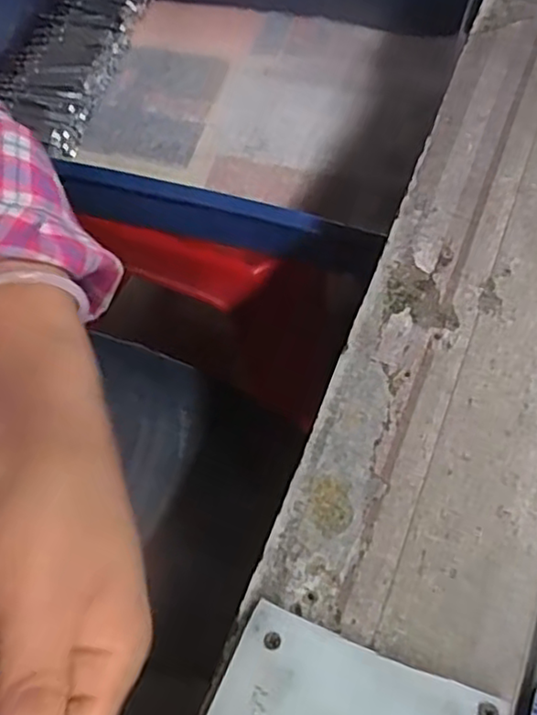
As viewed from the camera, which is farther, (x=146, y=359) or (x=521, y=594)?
(x=146, y=359)

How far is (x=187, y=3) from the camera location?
613 millimetres

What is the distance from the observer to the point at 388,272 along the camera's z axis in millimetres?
313

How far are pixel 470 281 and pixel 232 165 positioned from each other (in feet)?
0.953

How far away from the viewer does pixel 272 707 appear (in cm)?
24.0

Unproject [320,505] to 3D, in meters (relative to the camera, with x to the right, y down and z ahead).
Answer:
(0.021, 0.060, 0.274)

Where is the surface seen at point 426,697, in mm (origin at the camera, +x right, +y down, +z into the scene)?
(55, 117, 238)

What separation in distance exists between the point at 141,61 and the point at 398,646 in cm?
53.0

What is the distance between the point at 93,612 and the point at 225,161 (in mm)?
408

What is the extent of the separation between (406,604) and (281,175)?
0.374 metres

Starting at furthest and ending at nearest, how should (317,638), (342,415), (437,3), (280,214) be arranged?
(437,3) > (280,214) > (342,415) > (317,638)

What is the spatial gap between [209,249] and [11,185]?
0.225 meters

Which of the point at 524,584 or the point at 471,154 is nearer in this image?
the point at 524,584

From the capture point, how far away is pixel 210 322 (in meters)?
0.740

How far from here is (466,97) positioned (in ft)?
1.152

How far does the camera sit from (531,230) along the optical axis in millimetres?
319

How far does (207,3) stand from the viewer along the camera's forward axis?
61.5cm

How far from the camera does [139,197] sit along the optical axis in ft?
1.554

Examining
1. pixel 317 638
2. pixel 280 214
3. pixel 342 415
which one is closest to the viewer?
pixel 317 638

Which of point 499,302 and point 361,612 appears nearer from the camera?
point 361,612

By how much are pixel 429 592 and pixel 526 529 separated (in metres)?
0.047

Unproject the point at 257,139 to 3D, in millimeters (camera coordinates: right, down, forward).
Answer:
(-9, -185, 549)

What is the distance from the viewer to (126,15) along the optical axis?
1.924 feet
